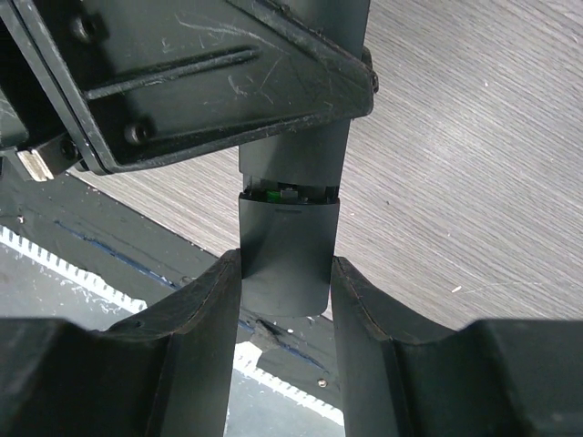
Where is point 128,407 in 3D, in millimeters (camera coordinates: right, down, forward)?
(-23, 27, 50)

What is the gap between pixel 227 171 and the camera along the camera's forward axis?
289mm

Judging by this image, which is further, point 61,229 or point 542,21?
point 61,229

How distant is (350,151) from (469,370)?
235mm

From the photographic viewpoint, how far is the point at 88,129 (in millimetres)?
98

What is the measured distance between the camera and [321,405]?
1.314 ft

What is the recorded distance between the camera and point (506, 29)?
209 mm

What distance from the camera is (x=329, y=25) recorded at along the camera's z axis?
99mm

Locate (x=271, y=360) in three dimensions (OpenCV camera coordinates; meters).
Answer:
(-0.023, 0.151, 0.379)

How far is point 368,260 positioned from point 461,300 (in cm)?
8.7

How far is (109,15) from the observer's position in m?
0.095

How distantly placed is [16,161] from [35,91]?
0.021m

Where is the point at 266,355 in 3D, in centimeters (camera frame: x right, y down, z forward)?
(-2.8, 14.6, 37.7)

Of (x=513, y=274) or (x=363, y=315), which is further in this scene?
(x=513, y=274)

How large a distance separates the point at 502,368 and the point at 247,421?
0.485m

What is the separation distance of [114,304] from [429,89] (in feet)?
1.217

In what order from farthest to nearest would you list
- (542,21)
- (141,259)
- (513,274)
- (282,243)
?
(141,259)
(513,274)
(542,21)
(282,243)

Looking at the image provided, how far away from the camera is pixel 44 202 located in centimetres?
34.0

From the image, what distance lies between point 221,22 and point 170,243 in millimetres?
270

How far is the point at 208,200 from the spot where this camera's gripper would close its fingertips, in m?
0.175

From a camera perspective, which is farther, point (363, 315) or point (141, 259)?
point (141, 259)

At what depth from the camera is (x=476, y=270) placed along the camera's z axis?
288 millimetres

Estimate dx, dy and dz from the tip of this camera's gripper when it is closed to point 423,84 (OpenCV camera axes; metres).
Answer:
(0.088, -0.106, 0.082)

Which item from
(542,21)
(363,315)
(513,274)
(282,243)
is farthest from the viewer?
(513,274)

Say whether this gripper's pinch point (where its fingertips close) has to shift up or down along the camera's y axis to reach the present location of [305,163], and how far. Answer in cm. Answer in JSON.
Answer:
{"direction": "up", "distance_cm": 3.7}

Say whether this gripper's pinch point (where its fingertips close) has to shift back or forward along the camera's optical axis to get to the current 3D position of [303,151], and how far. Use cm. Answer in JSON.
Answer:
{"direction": "back", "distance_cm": 3.0}

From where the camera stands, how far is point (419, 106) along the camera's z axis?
238mm
